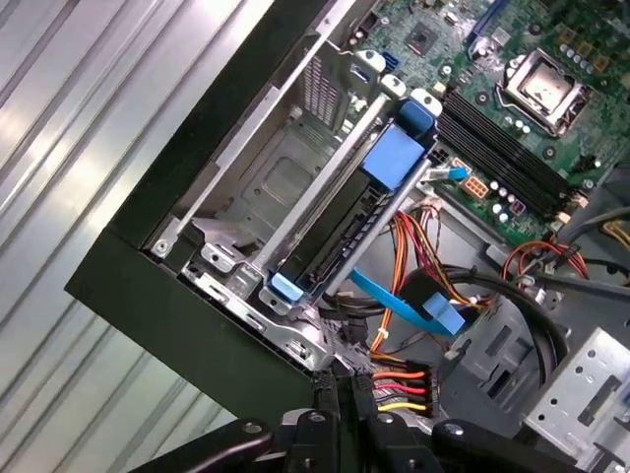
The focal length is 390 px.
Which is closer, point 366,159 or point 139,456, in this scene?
point 366,159

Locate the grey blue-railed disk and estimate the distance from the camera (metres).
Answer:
(344, 221), 0.198 metres

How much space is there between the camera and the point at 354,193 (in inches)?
7.81

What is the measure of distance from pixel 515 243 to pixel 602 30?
0.653 feet

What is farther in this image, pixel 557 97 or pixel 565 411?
pixel 557 97

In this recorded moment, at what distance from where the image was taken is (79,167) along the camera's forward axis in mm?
348

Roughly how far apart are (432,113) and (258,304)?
0.128m

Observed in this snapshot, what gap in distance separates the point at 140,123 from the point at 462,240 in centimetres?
30.8

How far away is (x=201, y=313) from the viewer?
179mm

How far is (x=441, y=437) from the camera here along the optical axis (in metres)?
0.107

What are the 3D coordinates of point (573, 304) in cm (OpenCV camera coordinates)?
(18.2, 4.5, 27.1)

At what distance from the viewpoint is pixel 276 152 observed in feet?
1.134

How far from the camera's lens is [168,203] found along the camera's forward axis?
0.576ft

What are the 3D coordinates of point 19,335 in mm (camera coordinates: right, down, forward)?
(-271, 86, 352)

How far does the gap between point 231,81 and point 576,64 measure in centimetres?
31.8

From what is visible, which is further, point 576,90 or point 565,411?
point 576,90

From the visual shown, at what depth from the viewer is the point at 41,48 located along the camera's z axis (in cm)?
34.1

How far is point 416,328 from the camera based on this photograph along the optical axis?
0.352 m
